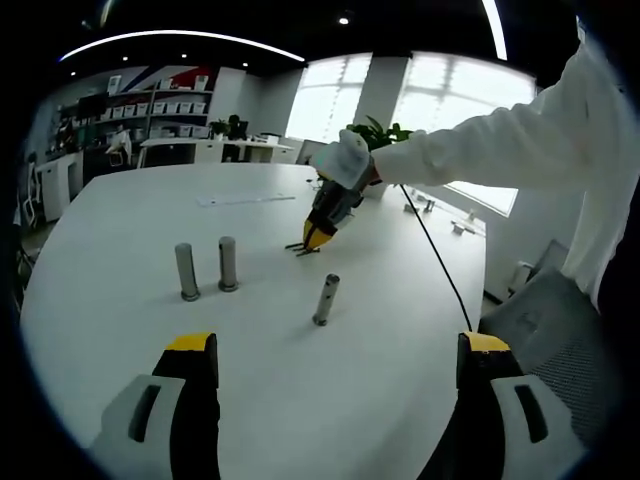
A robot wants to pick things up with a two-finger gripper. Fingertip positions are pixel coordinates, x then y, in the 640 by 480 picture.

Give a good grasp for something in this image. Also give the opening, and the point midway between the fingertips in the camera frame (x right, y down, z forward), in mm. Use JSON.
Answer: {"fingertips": [[169, 273], [203, 268]], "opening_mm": 41, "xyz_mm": [-160, 29, 188]}

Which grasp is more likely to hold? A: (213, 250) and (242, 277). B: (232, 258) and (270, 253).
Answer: A

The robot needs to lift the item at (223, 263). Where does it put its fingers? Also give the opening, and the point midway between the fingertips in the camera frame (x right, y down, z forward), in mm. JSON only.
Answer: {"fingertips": [[210, 264], [243, 263]], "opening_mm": 40, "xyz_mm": [-124, 23, 224]}

